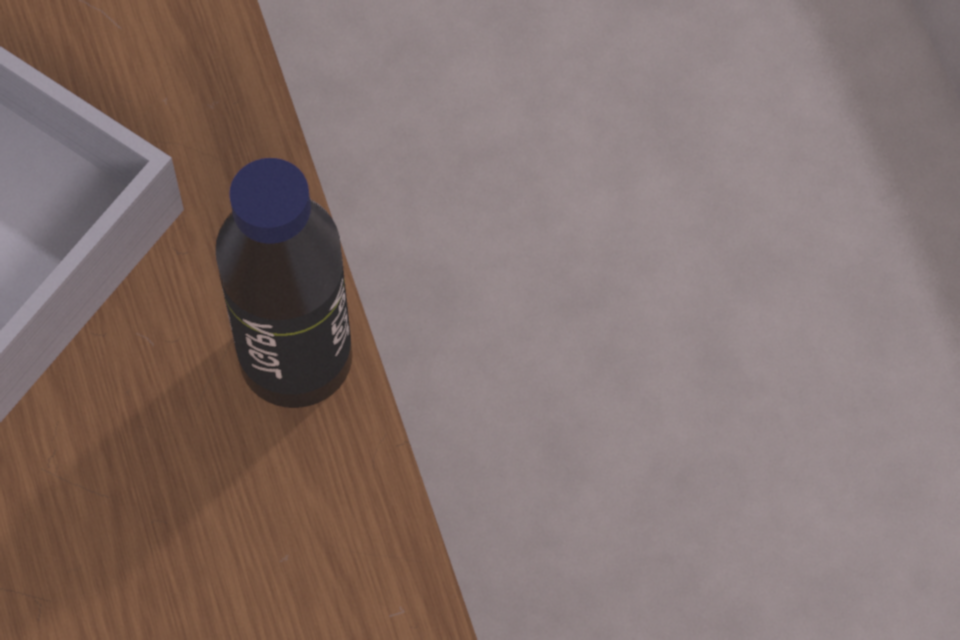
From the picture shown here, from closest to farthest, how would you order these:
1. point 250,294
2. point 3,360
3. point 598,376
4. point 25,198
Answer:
point 250,294
point 3,360
point 25,198
point 598,376

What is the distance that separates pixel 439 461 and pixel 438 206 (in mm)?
238

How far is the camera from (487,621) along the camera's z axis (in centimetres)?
189.0

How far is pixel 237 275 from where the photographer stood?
919mm

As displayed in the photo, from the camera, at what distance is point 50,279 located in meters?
0.989

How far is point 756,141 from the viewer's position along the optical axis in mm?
2078

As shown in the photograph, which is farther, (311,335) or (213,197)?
(213,197)

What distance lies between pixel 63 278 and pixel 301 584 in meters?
0.162

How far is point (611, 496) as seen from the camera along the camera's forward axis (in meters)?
1.936

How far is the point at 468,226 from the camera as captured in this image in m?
2.041

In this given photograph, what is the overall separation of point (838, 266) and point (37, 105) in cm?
110.2

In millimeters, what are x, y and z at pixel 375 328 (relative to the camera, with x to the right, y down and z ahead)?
(-89, 7, 1999)

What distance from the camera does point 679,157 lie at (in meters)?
2.071

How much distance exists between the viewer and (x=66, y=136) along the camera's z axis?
1.056 metres

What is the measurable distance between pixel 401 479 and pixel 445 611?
62 mm

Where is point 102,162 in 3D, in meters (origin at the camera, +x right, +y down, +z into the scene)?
(-0.169, -0.070, 1.054)

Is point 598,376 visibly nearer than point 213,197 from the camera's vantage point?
No

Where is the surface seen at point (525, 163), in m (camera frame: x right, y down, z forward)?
(0.040, -0.137, 2.067)

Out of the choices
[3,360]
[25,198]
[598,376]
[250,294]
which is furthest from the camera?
[598,376]

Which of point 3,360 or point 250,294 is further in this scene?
point 3,360

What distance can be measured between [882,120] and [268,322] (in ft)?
4.077

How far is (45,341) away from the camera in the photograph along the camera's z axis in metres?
1.007

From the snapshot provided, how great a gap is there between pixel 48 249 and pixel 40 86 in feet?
0.238
